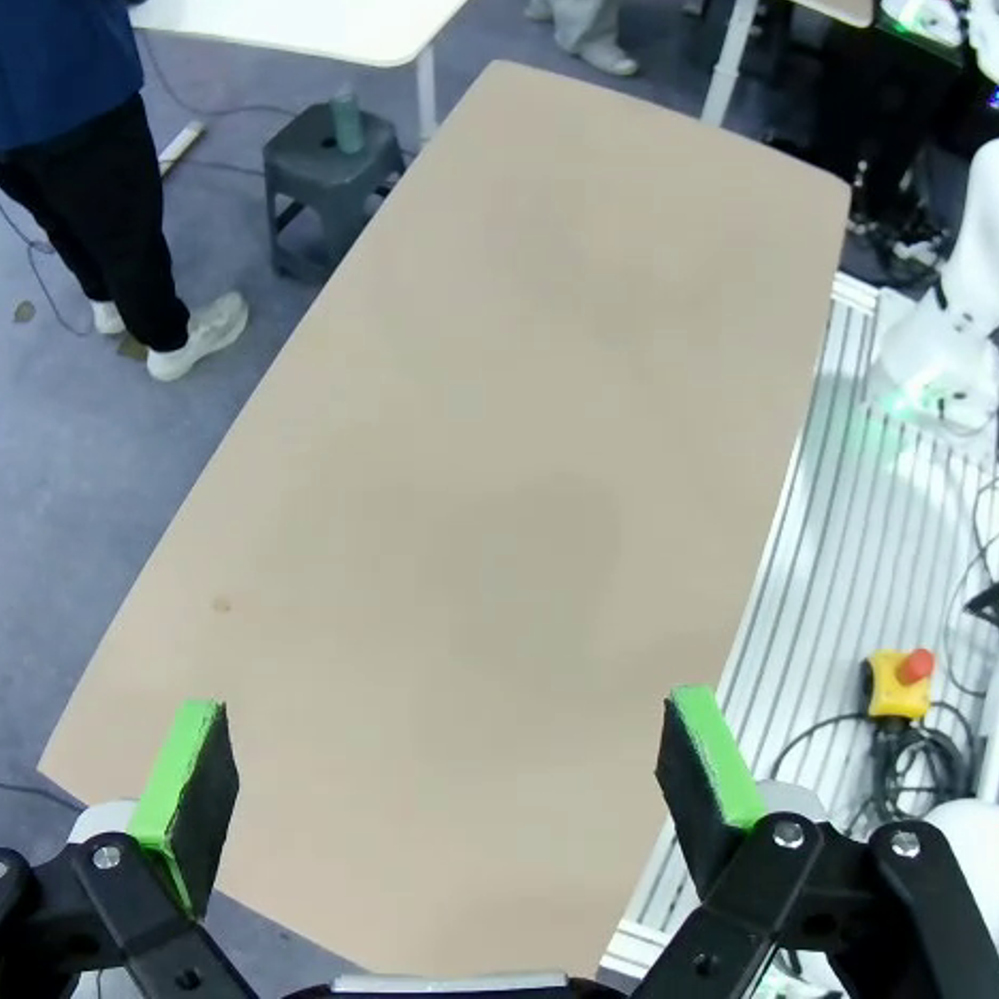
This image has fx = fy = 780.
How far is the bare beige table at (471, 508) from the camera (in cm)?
86.2
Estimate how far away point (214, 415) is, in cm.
188.2
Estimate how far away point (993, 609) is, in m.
0.888
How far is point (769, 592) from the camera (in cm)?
91.8
